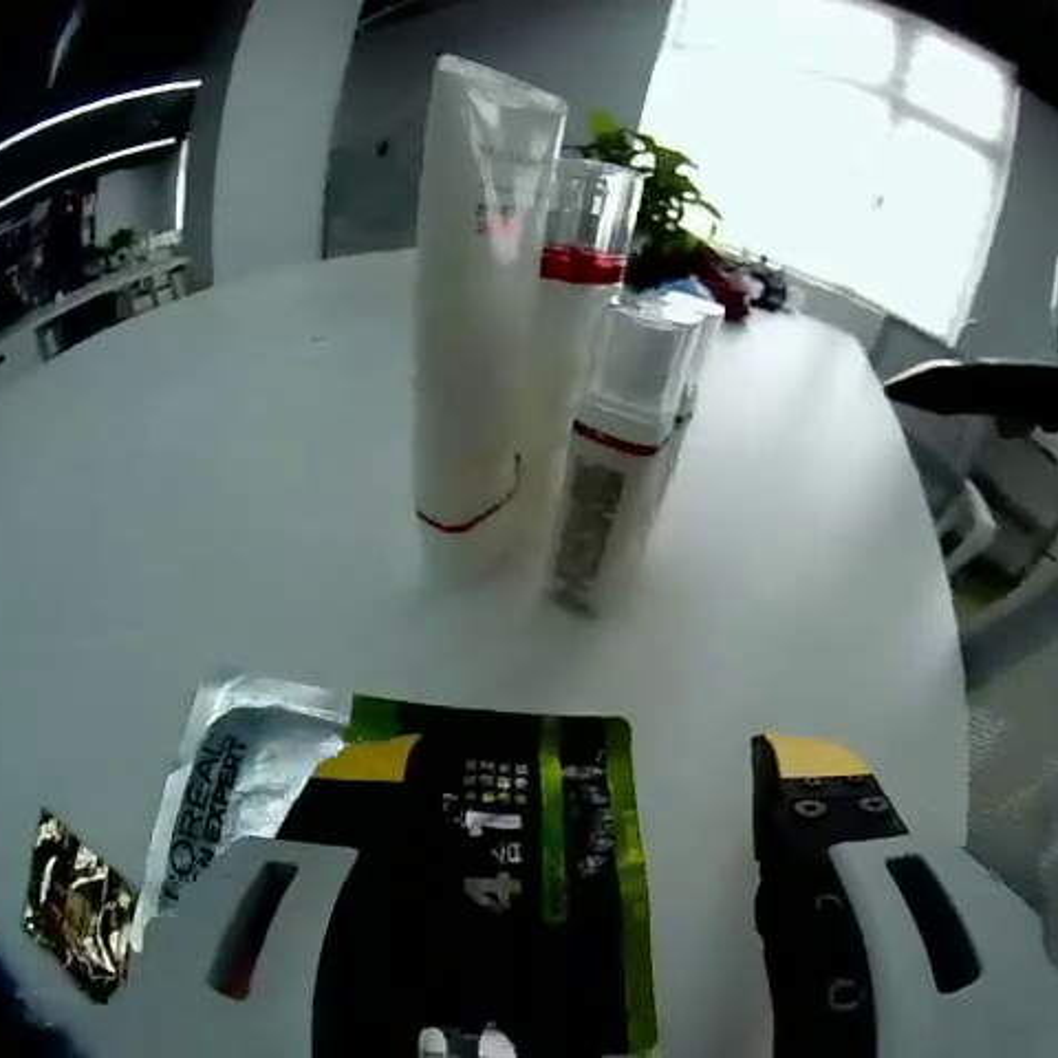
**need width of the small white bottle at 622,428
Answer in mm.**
That'd be about 29 mm.

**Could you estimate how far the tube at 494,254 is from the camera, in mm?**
109 mm or so.

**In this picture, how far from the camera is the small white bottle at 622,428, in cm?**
Roughly 13.1 cm from the viewpoint.

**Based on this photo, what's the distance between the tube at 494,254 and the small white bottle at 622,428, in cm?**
Approximately 6.2 cm.

